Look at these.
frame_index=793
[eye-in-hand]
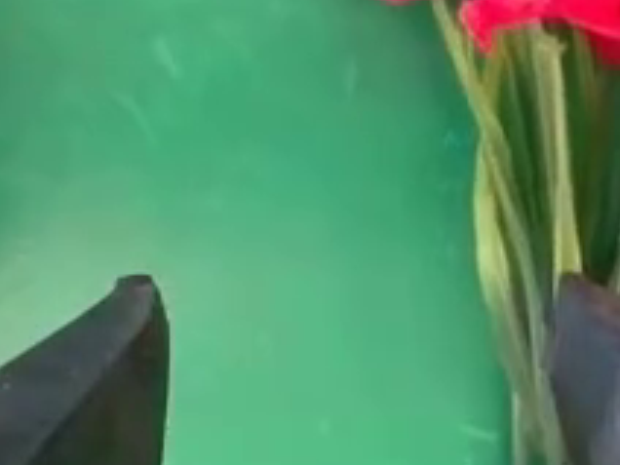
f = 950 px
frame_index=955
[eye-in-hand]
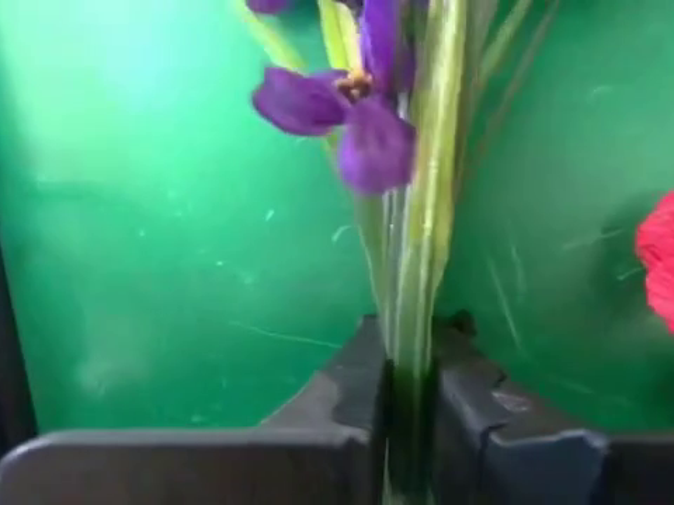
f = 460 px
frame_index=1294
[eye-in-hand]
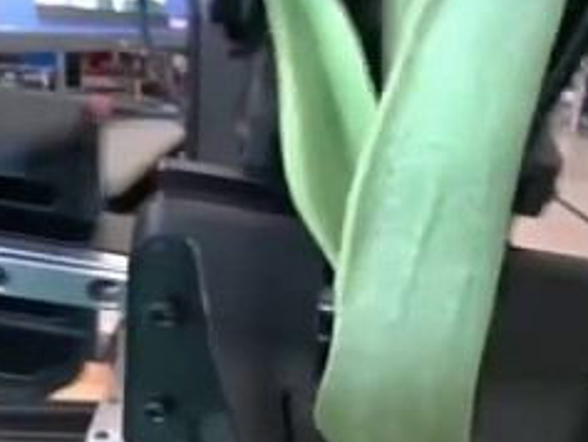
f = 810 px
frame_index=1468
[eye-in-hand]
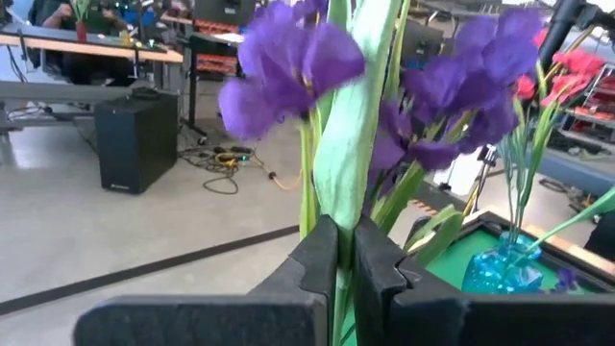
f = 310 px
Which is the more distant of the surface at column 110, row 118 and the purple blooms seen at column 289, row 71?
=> The surface at column 110, row 118
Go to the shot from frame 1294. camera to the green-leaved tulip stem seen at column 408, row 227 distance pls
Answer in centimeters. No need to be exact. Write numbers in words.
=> Eight centimetres
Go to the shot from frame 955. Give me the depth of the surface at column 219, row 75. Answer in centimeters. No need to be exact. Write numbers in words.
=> Twelve centimetres
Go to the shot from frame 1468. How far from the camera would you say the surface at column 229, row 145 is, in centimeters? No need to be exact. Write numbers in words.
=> Three hundred fourteen centimetres
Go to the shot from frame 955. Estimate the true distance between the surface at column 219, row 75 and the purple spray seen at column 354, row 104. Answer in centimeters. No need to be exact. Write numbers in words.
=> Five centimetres
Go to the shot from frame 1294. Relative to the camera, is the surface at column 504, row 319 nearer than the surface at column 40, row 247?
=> Yes
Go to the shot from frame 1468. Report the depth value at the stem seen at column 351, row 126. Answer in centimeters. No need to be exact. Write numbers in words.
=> Ten centimetres
